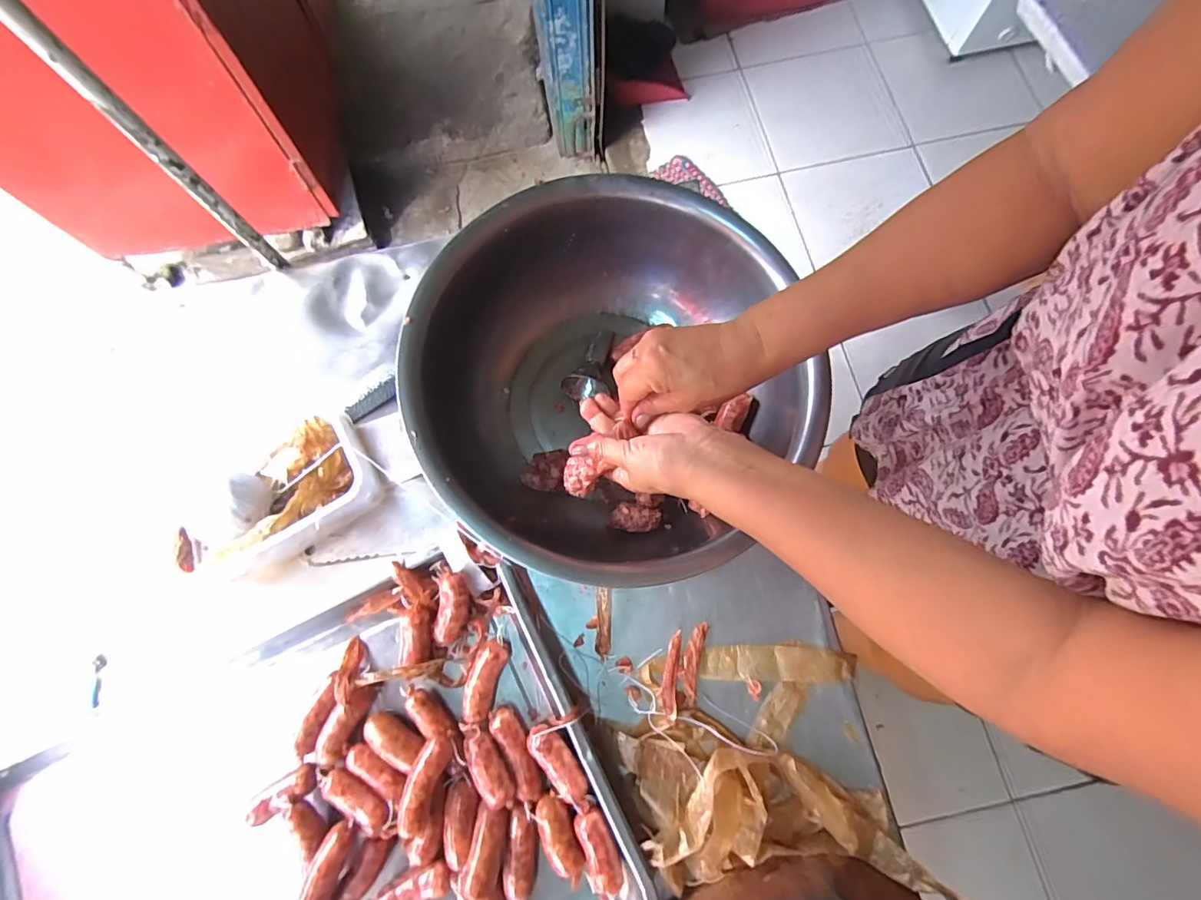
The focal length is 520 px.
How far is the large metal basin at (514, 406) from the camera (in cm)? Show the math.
Edge pixels: (397, 380), (832, 380)
True size ≈ 43.0 cm
Size in pixels = 832 - 397 = 435 px
Distance from the camera = focal length * true size / size in pixels = 520 * 43.0 / 435 = 51.4 cm
